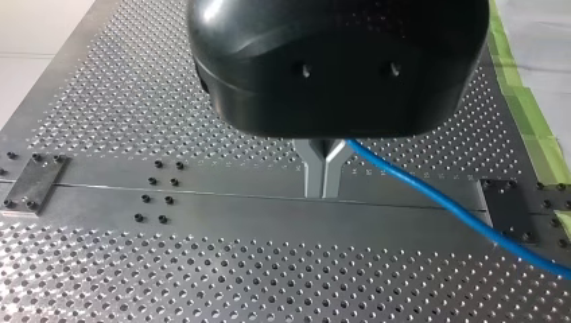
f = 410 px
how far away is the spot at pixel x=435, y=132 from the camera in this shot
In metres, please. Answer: That's 0.628 m.
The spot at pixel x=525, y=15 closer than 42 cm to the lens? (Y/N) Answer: N
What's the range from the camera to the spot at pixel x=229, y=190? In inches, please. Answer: The camera is 21.7 in from the spot at pixel x=229, y=190.
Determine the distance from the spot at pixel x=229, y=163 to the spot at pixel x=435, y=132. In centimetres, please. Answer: Around 31.6 cm, point to point.
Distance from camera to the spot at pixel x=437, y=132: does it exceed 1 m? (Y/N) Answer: N
